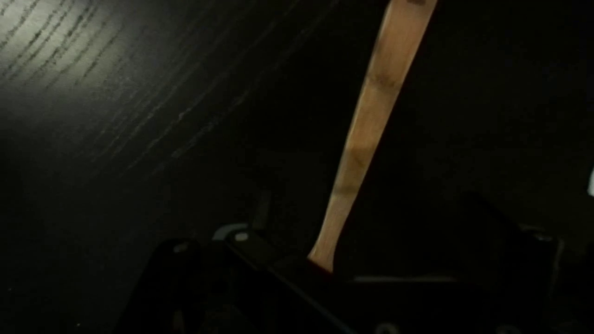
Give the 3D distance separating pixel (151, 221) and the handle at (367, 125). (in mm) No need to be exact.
Looks like 146 millimeters.

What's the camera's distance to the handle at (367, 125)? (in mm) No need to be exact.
It's about 194 millimeters away.

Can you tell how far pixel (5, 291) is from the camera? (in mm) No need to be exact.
Depth: 229 millimeters.

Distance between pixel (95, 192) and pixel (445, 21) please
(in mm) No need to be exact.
Somewhere around 219 millimeters.

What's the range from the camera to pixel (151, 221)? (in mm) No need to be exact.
I'd estimate 215 millimeters.

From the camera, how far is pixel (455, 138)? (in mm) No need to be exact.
Somewhere near 205 millimeters.

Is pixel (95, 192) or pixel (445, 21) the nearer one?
It looks like pixel (445, 21) is nearer.

